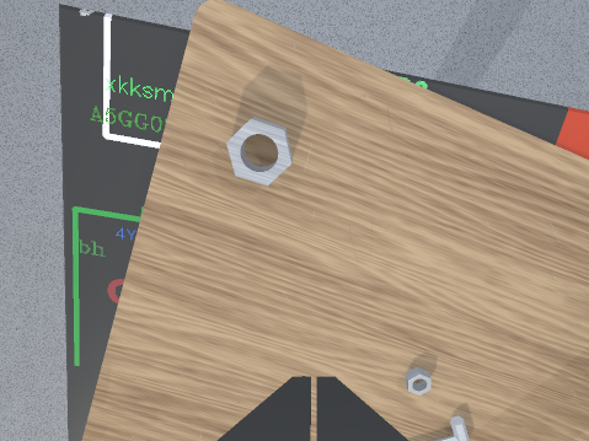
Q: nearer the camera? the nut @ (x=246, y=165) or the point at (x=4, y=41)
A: The nearer one is the nut @ (x=246, y=165).
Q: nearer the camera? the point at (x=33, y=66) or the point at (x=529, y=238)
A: The nearer one is the point at (x=529, y=238).
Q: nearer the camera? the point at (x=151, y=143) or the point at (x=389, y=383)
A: The nearer one is the point at (x=151, y=143).
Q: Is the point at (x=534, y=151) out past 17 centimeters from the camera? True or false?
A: true
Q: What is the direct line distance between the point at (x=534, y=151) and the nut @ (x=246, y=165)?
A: Around 16.9 centimeters, point to point.
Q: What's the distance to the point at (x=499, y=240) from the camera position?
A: Roughly 27.0 centimeters from the viewpoint.
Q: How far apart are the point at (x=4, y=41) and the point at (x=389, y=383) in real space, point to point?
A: Approximately 109.6 centimeters.
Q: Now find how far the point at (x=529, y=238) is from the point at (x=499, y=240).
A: Around 1.9 centimeters.
